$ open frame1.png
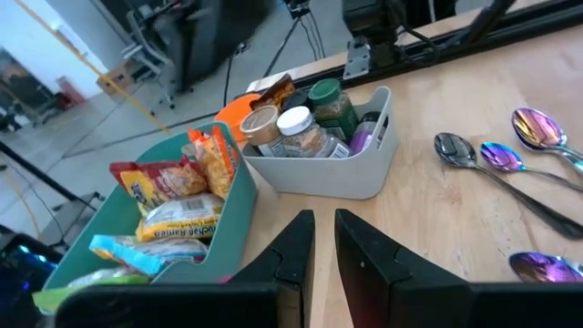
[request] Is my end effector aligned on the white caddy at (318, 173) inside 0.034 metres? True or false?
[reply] false
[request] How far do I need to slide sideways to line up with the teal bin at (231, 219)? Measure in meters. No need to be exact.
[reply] 0.09 metres to the left
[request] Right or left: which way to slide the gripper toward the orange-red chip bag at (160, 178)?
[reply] left
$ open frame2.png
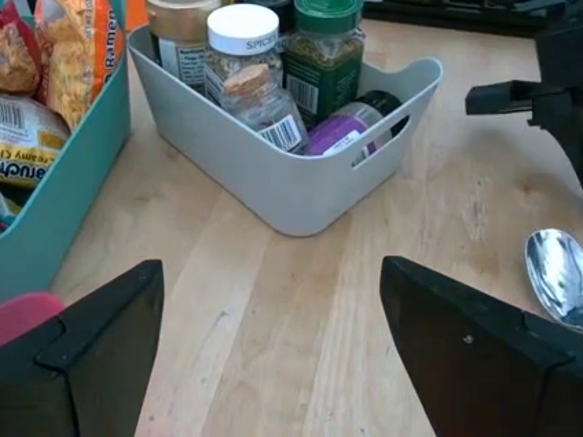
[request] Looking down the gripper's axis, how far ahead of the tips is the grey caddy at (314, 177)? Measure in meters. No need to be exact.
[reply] 0.14 metres
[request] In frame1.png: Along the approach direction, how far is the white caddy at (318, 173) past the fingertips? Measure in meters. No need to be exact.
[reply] 0.24 metres
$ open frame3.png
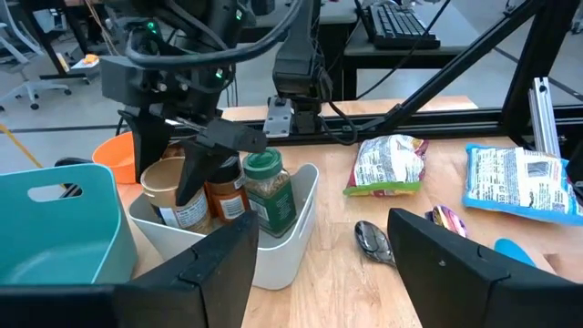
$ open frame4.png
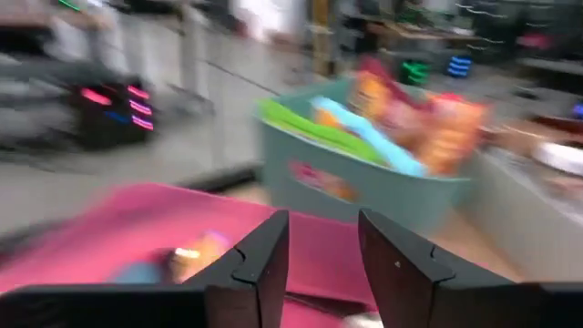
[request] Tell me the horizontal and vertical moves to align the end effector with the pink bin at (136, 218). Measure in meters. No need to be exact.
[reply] 0.13 metres to the left, 0.06 metres down
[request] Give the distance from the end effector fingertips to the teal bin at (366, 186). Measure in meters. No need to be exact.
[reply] 0.09 metres
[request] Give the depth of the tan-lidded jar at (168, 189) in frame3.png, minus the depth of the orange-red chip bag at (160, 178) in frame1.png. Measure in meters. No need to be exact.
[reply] -0.10 metres
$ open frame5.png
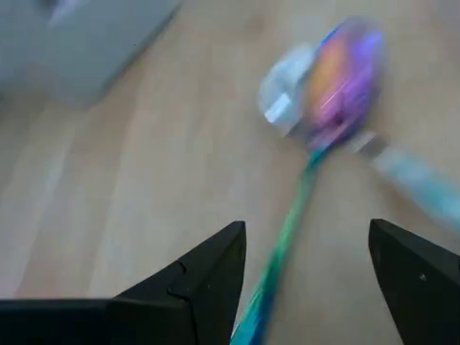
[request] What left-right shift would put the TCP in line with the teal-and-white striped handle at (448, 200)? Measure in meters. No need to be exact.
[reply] 0.06 metres to the right
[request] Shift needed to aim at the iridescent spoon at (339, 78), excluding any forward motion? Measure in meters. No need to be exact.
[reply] 0.02 metres to the right, 0.05 metres up
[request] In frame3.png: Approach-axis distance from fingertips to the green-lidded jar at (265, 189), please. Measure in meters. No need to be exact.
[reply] 0.20 metres
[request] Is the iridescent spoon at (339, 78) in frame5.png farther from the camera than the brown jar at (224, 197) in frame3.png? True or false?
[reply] false
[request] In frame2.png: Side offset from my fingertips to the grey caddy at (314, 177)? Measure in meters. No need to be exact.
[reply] 0.04 metres to the right
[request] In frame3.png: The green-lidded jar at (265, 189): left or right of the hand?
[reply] left
